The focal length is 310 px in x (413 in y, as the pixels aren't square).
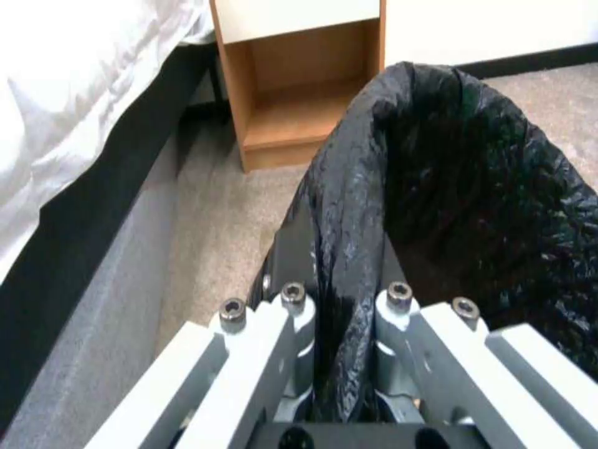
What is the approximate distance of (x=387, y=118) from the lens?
0.147 meters

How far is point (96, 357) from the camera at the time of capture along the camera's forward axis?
0.376m

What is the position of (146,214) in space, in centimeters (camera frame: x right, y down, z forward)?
(-29.6, -1.3, 59.0)

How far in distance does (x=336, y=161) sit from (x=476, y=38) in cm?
111.2

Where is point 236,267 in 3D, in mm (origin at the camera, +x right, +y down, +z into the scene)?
(-137, 72, 670)

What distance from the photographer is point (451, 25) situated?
975 mm

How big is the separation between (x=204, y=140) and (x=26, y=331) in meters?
0.802

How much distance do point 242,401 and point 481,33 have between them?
47.20 inches

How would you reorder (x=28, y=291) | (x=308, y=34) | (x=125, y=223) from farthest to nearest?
(x=308, y=34) > (x=125, y=223) > (x=28, y=291)

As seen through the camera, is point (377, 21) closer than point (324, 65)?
Yes

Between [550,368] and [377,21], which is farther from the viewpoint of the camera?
[377,21]

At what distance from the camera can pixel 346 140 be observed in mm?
134

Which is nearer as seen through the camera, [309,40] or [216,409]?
[216,409]

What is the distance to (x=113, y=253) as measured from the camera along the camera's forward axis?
46.2 centimetres

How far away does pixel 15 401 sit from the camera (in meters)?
0.300

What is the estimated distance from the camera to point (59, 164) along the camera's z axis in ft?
1.004

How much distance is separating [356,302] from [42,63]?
343mm

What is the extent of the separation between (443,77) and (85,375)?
0.426 m

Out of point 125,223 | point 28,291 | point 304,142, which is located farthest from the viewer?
point 304,142

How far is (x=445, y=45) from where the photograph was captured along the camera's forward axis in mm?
1003

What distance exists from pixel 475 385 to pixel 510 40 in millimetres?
1216

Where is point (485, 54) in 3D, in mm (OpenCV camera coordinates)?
(619, -419, 1002)

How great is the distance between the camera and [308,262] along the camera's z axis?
0.105 m
